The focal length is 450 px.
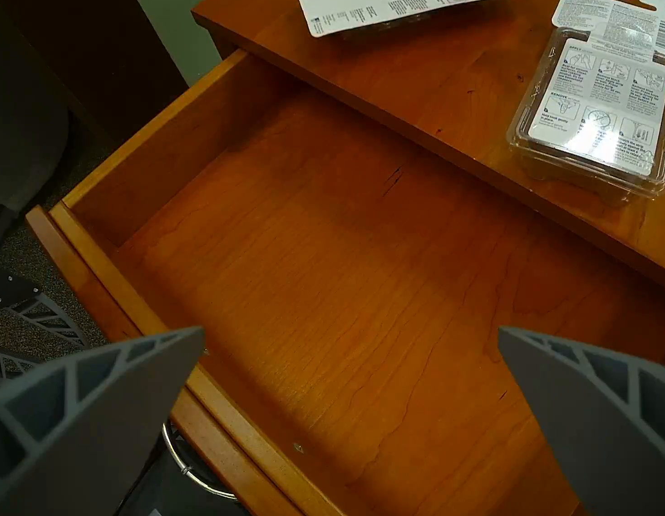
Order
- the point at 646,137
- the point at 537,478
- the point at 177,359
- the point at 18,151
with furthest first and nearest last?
1. the point at 18,151
2. the point at 537,478
3. the point at 646,137
4. the point at 177,359

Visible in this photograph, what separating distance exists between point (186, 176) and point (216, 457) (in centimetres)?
27.2

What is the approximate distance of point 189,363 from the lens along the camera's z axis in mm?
109

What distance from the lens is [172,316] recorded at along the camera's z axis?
1.118 feet

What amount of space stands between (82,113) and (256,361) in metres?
0.642

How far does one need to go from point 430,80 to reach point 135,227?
0.299 metres

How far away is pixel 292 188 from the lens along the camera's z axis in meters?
0.408

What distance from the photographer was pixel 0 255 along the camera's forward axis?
3.628 feet

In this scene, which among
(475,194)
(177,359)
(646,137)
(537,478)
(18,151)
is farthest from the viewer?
(18,151)

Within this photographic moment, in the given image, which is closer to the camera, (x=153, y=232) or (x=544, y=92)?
(x=544, y=92)

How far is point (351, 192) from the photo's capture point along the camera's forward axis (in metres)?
0.396

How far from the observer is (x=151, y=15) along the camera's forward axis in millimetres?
710

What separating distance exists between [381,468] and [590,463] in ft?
0.824

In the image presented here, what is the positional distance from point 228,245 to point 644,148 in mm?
322

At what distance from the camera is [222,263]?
1.275 feet

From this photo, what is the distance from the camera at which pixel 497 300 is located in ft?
1.091

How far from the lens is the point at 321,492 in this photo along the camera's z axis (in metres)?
0.232

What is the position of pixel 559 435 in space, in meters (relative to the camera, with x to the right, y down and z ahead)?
(0.044, 0.035, 0.083)

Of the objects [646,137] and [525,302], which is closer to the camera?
[646,137]

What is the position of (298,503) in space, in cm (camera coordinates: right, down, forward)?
(-1.8, 12.8, 23.0)

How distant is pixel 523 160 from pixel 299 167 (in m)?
0.222

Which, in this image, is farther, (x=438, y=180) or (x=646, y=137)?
(x=438, y=180)

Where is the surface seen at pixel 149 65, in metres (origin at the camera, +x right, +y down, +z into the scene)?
(-0.332, -0.341, 0.752)
